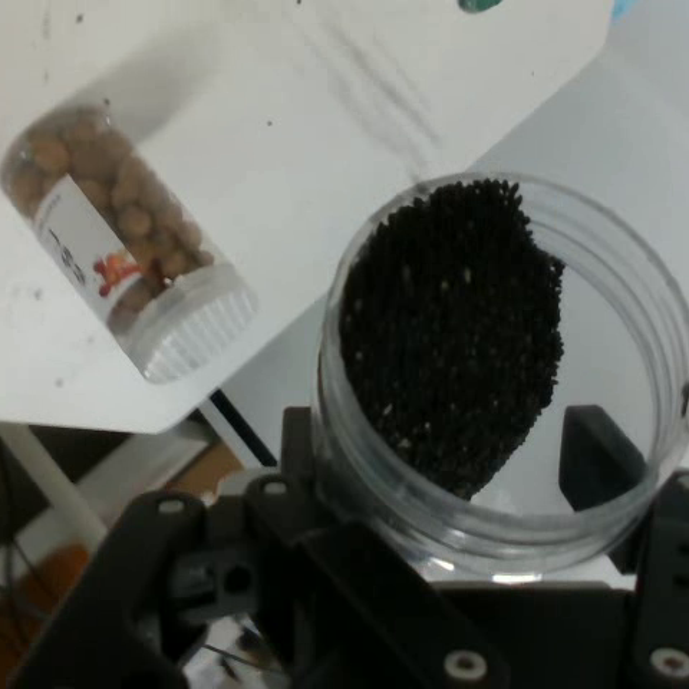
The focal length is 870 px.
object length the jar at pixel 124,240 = 0.134m.
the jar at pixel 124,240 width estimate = 0.062m.
